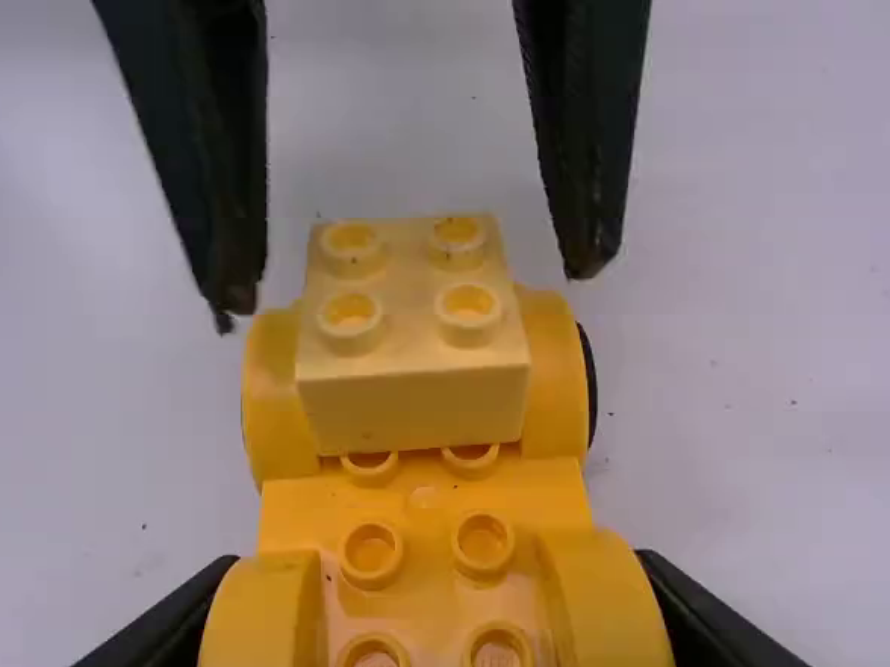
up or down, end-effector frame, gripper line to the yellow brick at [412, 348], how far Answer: 4.0 centimetres up
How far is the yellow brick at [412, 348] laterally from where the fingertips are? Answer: 0.4 centimetres left
